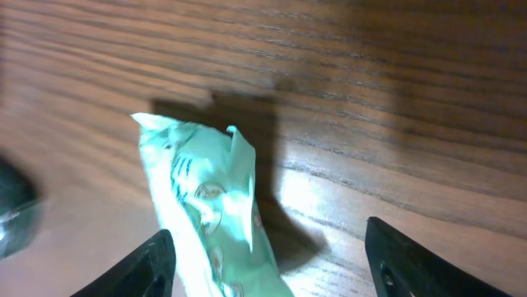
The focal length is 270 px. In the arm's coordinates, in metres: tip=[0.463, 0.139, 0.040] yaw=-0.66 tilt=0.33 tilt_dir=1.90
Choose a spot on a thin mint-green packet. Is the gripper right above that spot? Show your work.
Thin mint-green packet: at (198, 161)
Spot straight below the gripper: (287, 190)
Gap right in the image ≈ -0.031 m
Gap up in the image ≈ 0.024 m
Image right, in the arm's axes = (cos(yaw), sin(yaw)) = (cos(-0.66), sin(-0.66)) = (0.790, -0.613)
Image up, in the arm's axes = (-sin(yaw), cos(yaw)) = (0.613, 0.790)
Move = gap right × image right + gap up × image up = -0.031 × (0.790, -0.613) + 0.024 × (0.613, 0.790) = (-0.010, 0.038) m
New position = tip + move = (0.463, 0.139) + (-0.010, 0.038) = (0.453, 0.177) m
Length of the move = √((-0.010)² + 0.038²) = 0.039 m
Lined up (within 0.02 m)? 0.039 ≥ 0.02, so no
